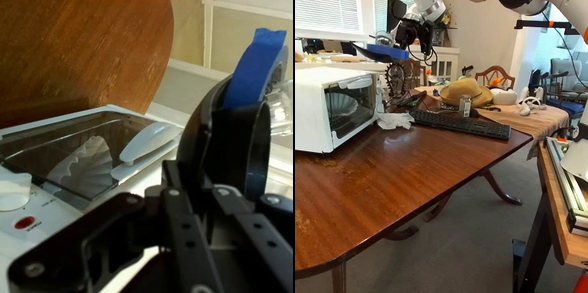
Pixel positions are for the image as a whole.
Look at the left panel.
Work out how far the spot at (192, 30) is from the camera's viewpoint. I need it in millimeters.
It's roughly 2665 mm from the lens.
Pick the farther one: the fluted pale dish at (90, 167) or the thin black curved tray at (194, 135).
The fluted pale dish is the more distant one.
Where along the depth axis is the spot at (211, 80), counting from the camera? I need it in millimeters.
Around 2520 mm.
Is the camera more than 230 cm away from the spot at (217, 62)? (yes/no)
Yes.
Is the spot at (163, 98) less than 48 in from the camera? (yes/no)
No.
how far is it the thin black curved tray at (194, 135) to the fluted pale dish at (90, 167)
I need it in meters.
The distance is about 0.182 m.
